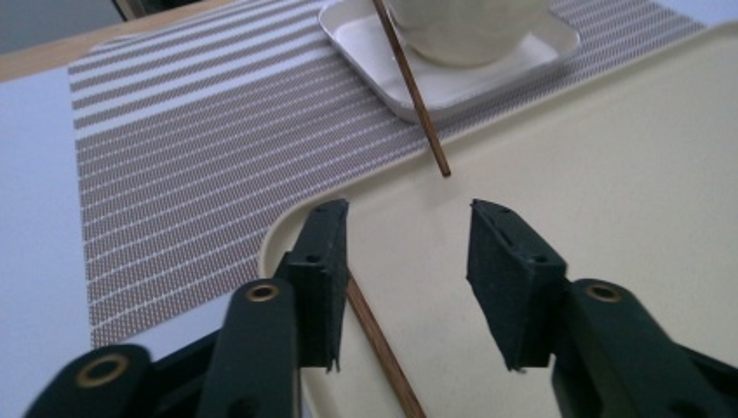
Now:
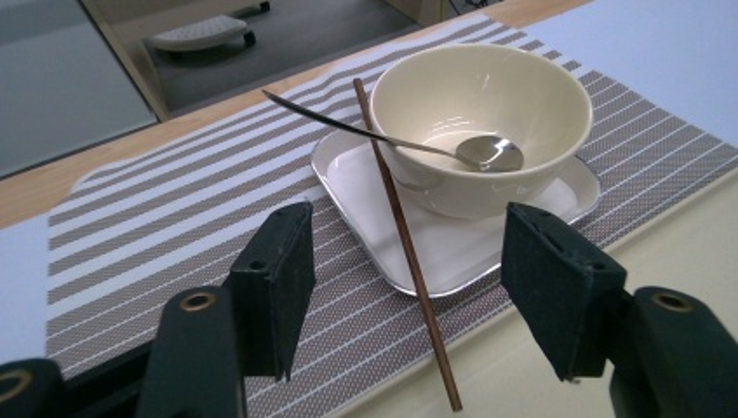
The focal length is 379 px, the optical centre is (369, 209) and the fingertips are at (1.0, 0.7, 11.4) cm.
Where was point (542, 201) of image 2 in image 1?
[527, 55]
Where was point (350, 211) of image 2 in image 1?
[358, 61]
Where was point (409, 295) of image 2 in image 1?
[410, 122]
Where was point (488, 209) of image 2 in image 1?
[478, 54]
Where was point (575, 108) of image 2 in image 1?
out of view
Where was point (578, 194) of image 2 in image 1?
[558, 49]
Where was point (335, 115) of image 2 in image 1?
out of view
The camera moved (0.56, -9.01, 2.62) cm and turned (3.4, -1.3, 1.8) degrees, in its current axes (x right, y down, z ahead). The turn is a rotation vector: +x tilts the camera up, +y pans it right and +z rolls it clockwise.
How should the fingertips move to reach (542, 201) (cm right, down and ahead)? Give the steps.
Match in image 1: (527, 55)
Lens distortion: small
Corrected for the turn = (527, 55) rotated by (-3.4, 1.3, -1.8) degrees = (529, 74)
Shift in y = 74 - 201 = -127 px
Pixels from centre = 74 - 209 = -135 px
Depth = (focal length * move down - pixels from centre * move ahead) / shift = (379 * (-9.01) - (-135) * 2.62) / (-127) = (-3414.79 - (-353.7)) / (-127) = -3061.09 / (-127) = 24.1 cm
Right of the camera = (x - centre x) * depth / focal length = (542 - 369) * 24.1 / 379 = 11.0 cm
Down from the camera = (y - centre y) * depth / focal length = (201 - 209) * 24.1 / 379 = -0.5 cm
From the fingertips = (right, down, depth) - fingertips = (11.0, -0.5, 24.1) - (1.0, 0.7, 11.4) = (10.0, -1.2, 12.7) cm
Between the fingers? no
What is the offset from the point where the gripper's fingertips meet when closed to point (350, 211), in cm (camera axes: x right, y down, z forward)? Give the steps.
Match in image 1: (358, 61)
Lens distortion: small
Corrected for the turn = (358, 61) rotated by (-3.4, 1.3, -1.8) degrees = (363, 87)
Shift in y = 87 - 211 = -124 px
Pixels from centre = 87 - 209 = -122 px
Depth = (focal length * move down - pixels from centre * move ahead) / shift = (379 * (-9.01) - (-122) * 2.62) / (-124) = (-3414.79 - (-319.64)) / (-124) = -3095.15 / (-124) = 25.0 cm
Right of the camera = (x - centre x) * depth / focal length = (350 - 369) * 25.0 / 379 = -1.3 cm
Down from the camera = (y - centre y) * depth / focal length = (211 - 209) * 25.0 / 379 = 0.1 cm
From the fingertips = (right, down, depth) - fingertips = (-1.3, 0.1, 25.0) - (1.0, 0.7, 11.4) = (-2.3, -0.6, 13.6) cm
Between the fingers? no
